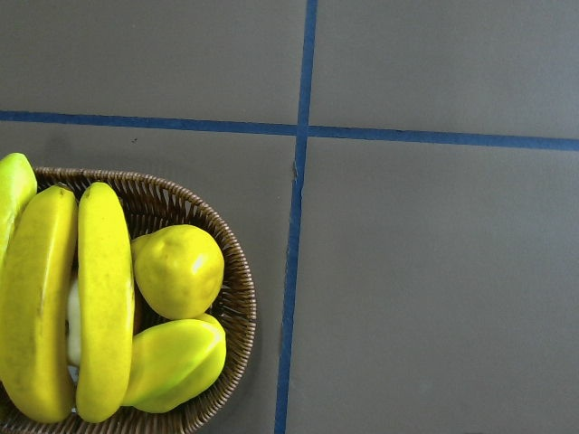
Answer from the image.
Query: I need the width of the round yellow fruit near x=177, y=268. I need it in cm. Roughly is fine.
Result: 7 cm.
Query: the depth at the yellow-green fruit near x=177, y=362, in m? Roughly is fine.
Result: 0.31 m.
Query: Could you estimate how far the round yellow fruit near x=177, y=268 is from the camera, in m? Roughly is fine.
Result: 0.31 m.
